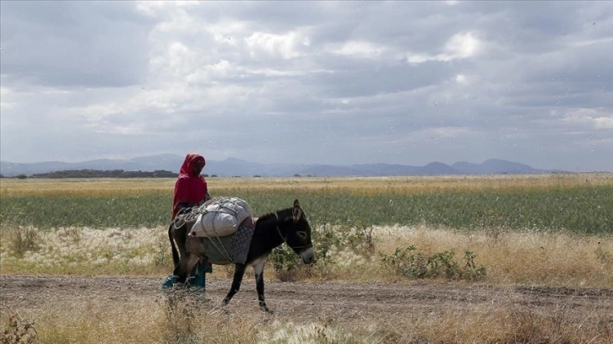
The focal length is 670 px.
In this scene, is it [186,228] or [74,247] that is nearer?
[186,228]

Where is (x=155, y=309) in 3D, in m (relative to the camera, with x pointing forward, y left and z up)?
(9.41, 2.11, -1.94)

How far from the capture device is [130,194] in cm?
5853

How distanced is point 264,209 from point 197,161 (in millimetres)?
22460

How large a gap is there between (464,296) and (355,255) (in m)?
5.30

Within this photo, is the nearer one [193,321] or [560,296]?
[193,321]

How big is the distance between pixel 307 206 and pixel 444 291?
773 inches

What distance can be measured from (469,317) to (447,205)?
84.8ft

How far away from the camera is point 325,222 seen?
18547 millimetres

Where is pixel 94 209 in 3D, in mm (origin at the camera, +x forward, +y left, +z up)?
(36406, 11466, -2037)

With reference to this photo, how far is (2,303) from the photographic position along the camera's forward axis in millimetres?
12109

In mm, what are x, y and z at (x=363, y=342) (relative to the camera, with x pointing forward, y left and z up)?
(7879, -669, -2006)

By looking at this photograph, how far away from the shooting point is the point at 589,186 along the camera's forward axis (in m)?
49.7

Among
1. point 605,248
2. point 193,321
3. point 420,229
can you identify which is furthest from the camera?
point 420,229

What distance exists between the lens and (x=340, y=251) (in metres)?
17.5

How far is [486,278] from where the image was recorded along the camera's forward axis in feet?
47.6

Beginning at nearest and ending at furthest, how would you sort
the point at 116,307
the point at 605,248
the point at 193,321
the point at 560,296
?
1. the point at 193,321
2. the point at 116,307
3. the point at 560,296
4. the point at 605,248

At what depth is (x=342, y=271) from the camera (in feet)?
51.7

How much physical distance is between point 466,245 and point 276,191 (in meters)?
37.8

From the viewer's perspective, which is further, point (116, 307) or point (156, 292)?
point (156, 292)

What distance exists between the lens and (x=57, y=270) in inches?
705

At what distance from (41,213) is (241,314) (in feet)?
87.6

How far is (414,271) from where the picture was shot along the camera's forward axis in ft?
49.4
